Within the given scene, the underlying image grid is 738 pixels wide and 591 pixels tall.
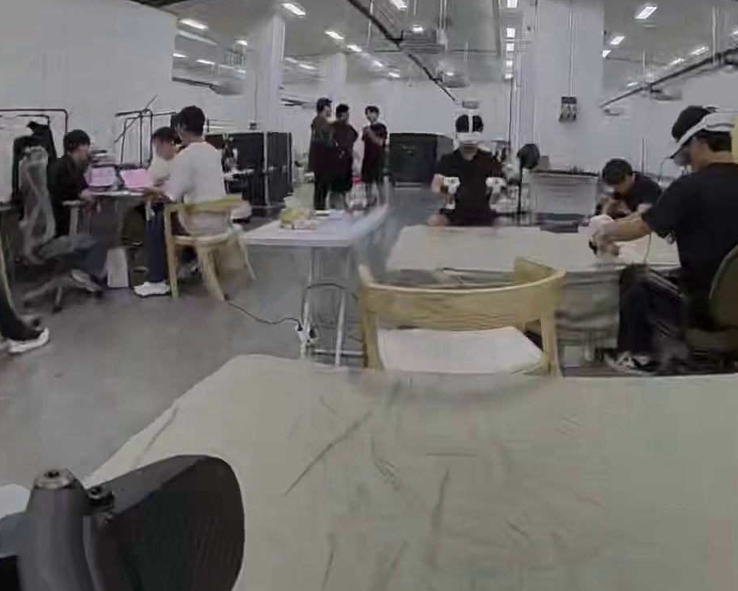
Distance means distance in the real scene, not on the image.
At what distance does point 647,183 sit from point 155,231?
3.818 metres

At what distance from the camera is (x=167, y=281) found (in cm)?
345.6

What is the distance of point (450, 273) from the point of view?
6.348 ft

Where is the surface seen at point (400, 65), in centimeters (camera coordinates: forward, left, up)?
(756.1, -40.1, 412.9)

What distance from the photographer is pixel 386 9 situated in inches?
282.99

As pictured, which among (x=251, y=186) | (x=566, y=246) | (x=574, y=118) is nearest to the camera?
(x=566, y=246)

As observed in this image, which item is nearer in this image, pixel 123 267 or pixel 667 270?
pixel 667 270

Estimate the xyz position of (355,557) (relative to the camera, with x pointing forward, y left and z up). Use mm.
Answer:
(588, 40, -367)

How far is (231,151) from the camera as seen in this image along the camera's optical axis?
6.140 m

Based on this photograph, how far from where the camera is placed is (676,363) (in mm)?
1806

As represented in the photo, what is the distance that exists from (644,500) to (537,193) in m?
5.915

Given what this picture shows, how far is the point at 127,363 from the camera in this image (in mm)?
2276

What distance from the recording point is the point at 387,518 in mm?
658

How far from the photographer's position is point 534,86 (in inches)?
220.53

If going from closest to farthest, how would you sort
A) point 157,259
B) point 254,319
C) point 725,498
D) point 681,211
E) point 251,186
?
point 725,498
point 681,211
point 254,319
point 157,259
point 251,186

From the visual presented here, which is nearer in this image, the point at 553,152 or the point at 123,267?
the point at 123,267

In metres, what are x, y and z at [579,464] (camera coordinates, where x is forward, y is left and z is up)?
(0.710, -0.348, -0.309)

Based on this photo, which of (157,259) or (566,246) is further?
(157,259)

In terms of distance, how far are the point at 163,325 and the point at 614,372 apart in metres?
2.583

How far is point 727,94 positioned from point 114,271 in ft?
16.441

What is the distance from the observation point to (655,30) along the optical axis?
599.8 centimetres

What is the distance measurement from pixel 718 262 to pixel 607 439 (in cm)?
95.0

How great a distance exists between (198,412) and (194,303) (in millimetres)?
2369
